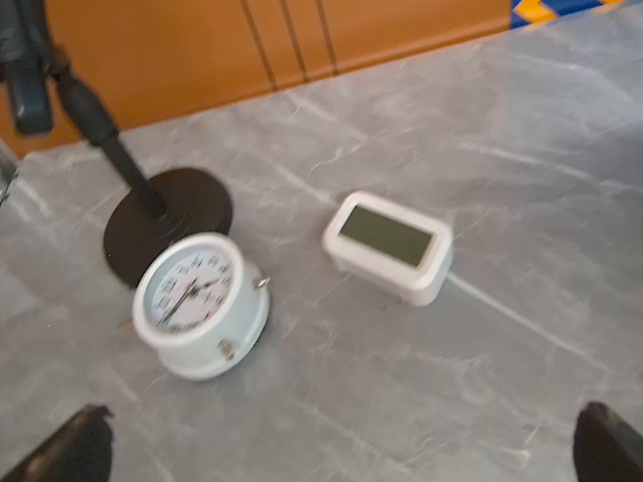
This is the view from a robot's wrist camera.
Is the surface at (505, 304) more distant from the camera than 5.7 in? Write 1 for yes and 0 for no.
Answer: 1
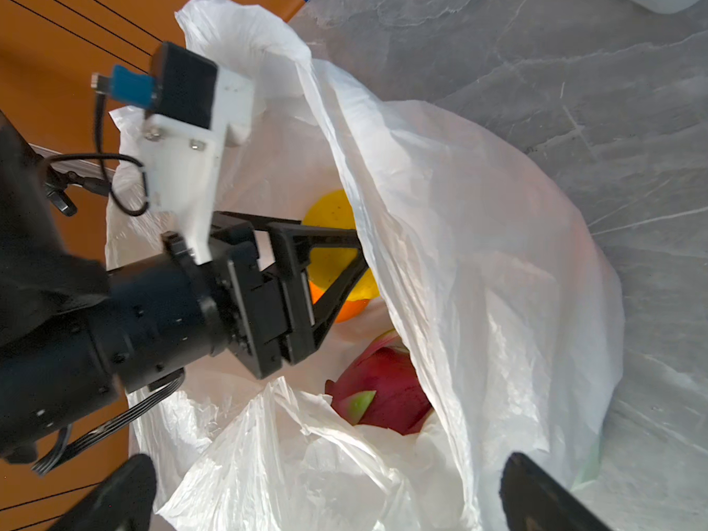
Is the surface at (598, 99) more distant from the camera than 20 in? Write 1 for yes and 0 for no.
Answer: 0
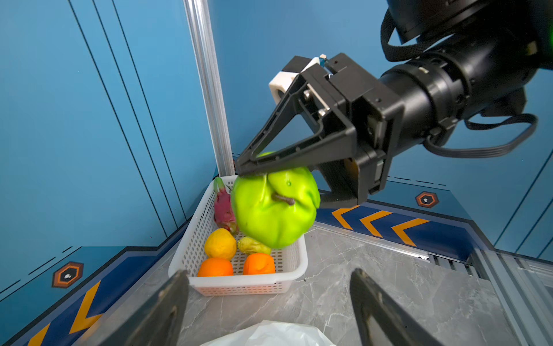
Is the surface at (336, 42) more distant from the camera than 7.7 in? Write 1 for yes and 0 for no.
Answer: 1
